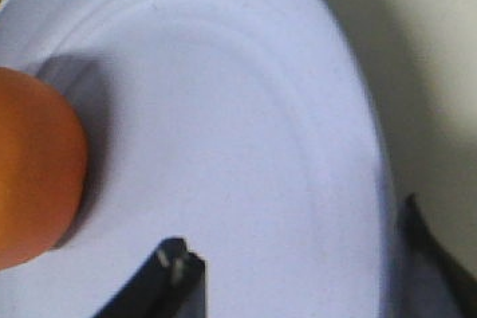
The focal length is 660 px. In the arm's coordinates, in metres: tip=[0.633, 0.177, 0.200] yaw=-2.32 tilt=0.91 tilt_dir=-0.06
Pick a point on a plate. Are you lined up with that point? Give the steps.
Plate: pixel (202, 63)
Where the gripper would land, going straight down: (458, 286)
Error right in the image ≈ -0.088 m
Error up in the image ≈ 0.080 m
Image right, in the arm's axes = (cos(yaw), sin(yaw)) = (cos(-2.32), sin(-2.32)) = (-0.681, -0.732)
Image up, in the arm's axes = (-sin(yaw), cos(yaw)) = (0.732, -0.681)
Move = error right · image right + error up · image up = -0.088 · (-0.681, -0.732) + 0.080 · (0.732, -0.681) = (0.118, 0.010) m
New position = tip + move = (0.633, 0.177) + (0.118, 0.010) = (0.751, 0.187) m
Distance to move = √(0.118² + 0.010²) = 0.118 m
Lined up (within 0.02 m)? 0.118 ≥ 0.02, so no
